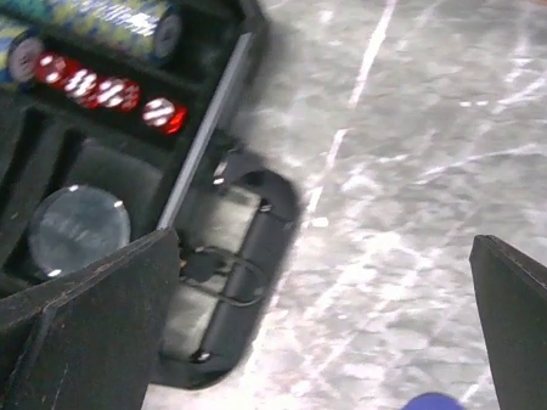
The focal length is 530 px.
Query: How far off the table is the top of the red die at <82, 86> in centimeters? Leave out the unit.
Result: 2.8
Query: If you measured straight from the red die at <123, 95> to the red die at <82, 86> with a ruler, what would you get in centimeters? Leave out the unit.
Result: 2.6
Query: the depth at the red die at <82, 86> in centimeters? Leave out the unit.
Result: 31.9
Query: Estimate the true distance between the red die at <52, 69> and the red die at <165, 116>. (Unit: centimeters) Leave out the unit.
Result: 7.7
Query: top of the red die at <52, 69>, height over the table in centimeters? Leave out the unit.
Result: 2.7
